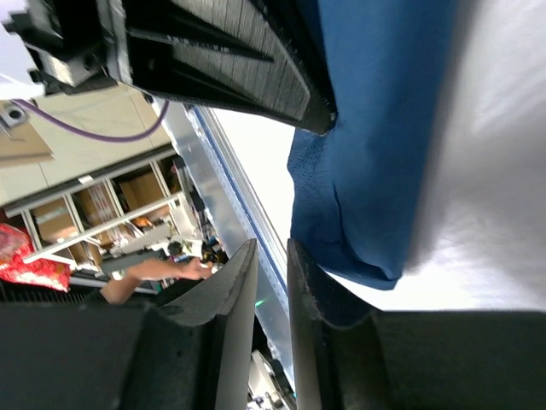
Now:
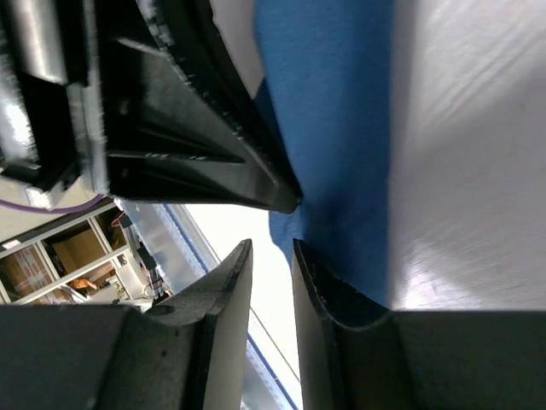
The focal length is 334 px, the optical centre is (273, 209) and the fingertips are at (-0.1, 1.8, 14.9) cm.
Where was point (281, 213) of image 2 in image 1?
[312, 132]
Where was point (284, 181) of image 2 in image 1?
[316, 89]
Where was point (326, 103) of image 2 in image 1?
out of view
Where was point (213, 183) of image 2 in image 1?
[240, 86]
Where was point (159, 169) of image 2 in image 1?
[186, 66]
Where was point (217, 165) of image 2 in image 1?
[244, 62]
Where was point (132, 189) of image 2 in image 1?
[157, 83]
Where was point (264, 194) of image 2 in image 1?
[293, 105]
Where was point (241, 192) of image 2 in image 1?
[269, 101]
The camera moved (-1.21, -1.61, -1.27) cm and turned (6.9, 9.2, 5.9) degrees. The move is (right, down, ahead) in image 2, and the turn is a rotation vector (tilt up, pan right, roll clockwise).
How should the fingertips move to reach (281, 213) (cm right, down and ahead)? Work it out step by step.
Match in image 1: (312, 132)
Lens distortion: small
Corrected for the turn = (312, 132) rotated by (-6.9, -9.2, -5.9) degrees = (252, 173)
Shift in y = 173 - 213 = -40 px
Pixels from centre = 173 - 209 = -36 px
Depth = (focal length * move down - pixels from centre * move ahead) / shift = (334 * (-1.61) - (-36) * (-1.27)) / (-40) = (-537.74 - 45.72) / (-40) = -583.46 / (-40) = 14.6 cm
Right of the camera = (x - centre x) * depth / focal length = (281 - 273) * 14.6 / 334 = 0.3 cm
Down from the camera = (y - centre y) * depth / focal length = (213 - 209) * 14.6 / 334 = 0.2 cm
From the fingertips = (right, down, depth) - fingertips = (0.3, 0.2, 14.6) - (-0.1, 1.8, 14.9) = (0.4, -1.6, -0.3) cm
Between the fingers? maybe
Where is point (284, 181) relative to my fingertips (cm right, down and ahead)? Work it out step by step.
Match in image 1: (316, 89)
Lens distortion: small
Corrected for the turn = (316, 89) rotated by (-6.9, -9.2, -5.9) degrees = (252, 132)
Shift in y = 132 - 181 = -49 px
Pixels from centre = 132 - 209 = -77 px
Depth = (focal length * move down - pixels from centre * move ahead) / shift = (334 * (-1.61) - (-77) * (-1.27)) / (-49) = (-537.74 - 97.79) / (-49) = -635.53 / (-49) = 13.0 cm
Right of the camera = (x - centre x) * depth / focal length = (284 - 273) * 13.0 / 334 = 0.4 cm
Down from the camera = (y - centre y) * depth / focal length = (181 - 209) * 13.0 / 334 = -1.1 cm
From the fingertips = (right, down, depth) - fingertips = (0.4, -1.1, 13.0) - (-0.1, 1.8, 14.9) = (0.5, -2.9, -1.9) cm
Between the fingers? no
